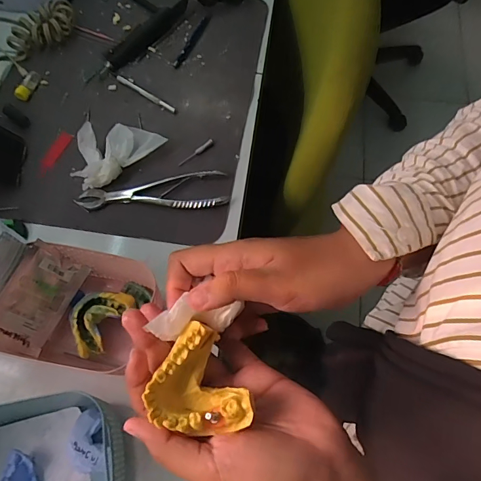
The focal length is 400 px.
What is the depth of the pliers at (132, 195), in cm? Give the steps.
Opposite edges: (81, 194), (224, 176)
Real size parallel to the image plane ~ 19.3 cm
Size in pixels = sqrt((224 - 81)**2 + (194 - 176)**2) = 144 px
Depth = focal length * real size / size in pixels = 400 * 19.3 / 144 = 53.6 cm
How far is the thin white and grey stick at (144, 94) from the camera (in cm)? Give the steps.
Opposite edges: (116, 75), (176, 112)
Real size parallel to the image plane ~ 10.8 cm
Size in pixels = sqrt((176 - 116)**2 + (112 - 75)**2) = 70 px
Depth = focal length * real size / size in pixels = 400 * 10.8 / 70 = 61.7 cm
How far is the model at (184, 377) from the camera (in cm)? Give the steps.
Opposite edges: (195, 320), (195, 437)
Real size parallel to the image plane ~ 6.7 cm
Size in pixels = 437 - 320 = 117 px
Depth = focal length * real size / size in pixels = 400 * 6.7 / 117 = 22.9 cm
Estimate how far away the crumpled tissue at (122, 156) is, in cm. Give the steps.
Opposite edges: (83, 190), (159, 134)
Real size parallel to the image plane ~ 13.1 cm
Size in pixels = sqrt((159 - 83)**2 + (190 - 134)**2) = 94 px
Depth = focal length * real size / size in pixels = 400 * 13.1 / 94 = 55.7 cm
